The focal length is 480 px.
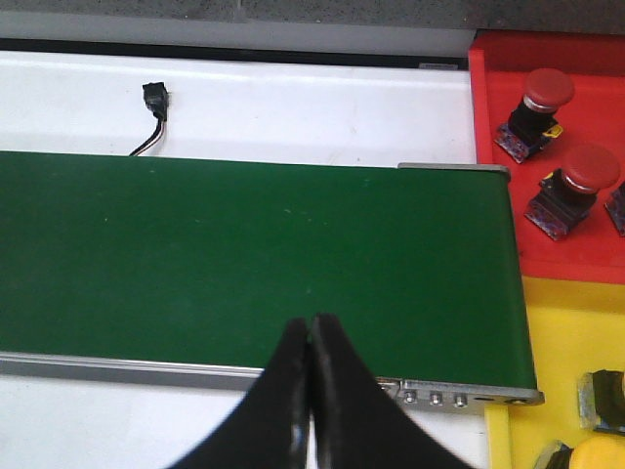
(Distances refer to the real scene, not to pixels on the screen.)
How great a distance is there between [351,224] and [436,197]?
2.44 inches

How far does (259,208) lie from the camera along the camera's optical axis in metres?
0.332

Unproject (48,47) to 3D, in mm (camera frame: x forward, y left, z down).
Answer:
(515, 277, -187)

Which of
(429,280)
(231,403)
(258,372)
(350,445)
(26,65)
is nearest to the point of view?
(350,445)

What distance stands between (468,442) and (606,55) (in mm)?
365

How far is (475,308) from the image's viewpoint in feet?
0.962

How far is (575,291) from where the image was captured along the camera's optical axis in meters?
0.343

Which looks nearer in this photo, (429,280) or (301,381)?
(301,381)

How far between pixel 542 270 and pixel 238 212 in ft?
0.712

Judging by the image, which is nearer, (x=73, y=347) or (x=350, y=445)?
(x=350, y=445)

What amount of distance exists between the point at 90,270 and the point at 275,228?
4.84 inches

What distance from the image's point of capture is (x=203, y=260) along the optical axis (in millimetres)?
314

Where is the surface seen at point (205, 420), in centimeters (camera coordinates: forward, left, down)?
(33.1, 7.1, 13.5)

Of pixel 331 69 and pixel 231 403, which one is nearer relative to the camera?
pixel 231 403

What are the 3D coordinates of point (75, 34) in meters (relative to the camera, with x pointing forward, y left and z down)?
(0.501, 0.241, -0.195)

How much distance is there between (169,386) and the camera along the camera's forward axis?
13.50 inches

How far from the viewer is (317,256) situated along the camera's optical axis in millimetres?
313

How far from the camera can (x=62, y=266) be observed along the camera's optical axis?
31.6 cm

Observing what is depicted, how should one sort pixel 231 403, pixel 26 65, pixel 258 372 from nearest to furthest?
pixel 258 372 < pixel 231 403 < pixel 26 65

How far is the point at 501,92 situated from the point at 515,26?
0.197 ft

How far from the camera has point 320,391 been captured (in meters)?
0.084

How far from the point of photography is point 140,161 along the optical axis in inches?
13.92

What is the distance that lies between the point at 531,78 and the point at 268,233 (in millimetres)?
232
